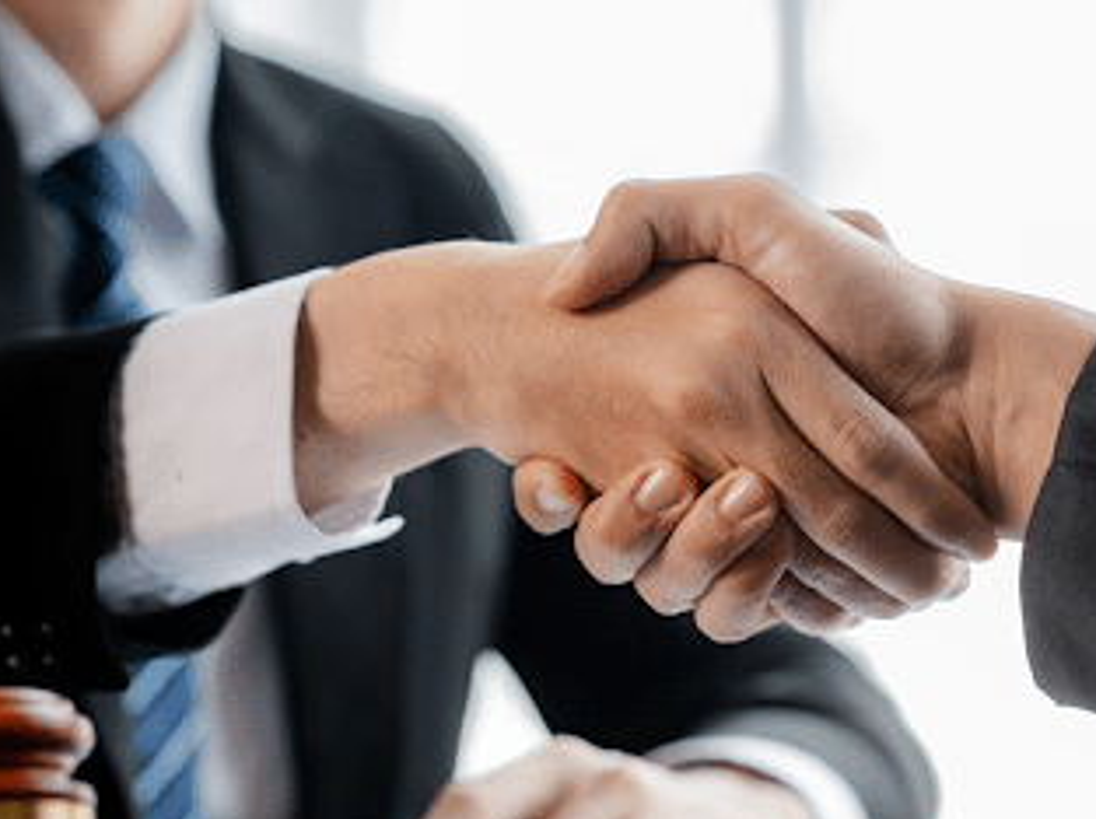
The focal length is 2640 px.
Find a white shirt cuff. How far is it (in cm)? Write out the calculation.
Location: (218, 456)
Edge pixels: (201, 596), (243, 292)
Apparent size = √((243 - 201)² + (596 - 292)²) = 307 px
Real size ≈ 10.5 cm
Distance from the camera = focal length × real size / apparent size = 2640 × 10.5 / 307 = 90.3 cm
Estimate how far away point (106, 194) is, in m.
1.132
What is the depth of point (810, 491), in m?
0.884
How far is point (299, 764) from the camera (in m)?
1.131
